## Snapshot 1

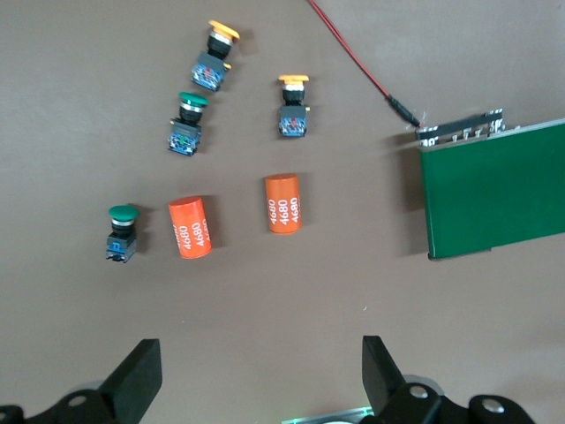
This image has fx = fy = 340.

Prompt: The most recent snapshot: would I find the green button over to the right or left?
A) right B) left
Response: B)

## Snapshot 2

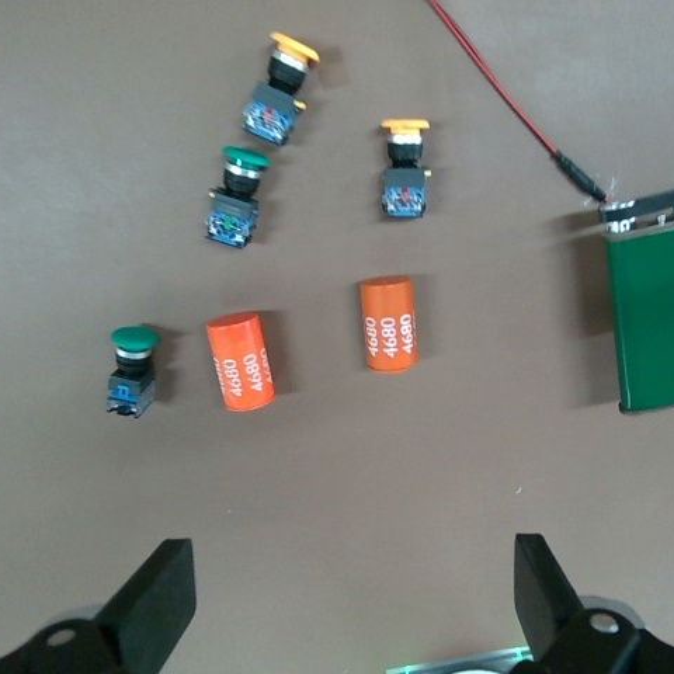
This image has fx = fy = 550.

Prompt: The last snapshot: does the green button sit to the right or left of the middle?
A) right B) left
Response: B)

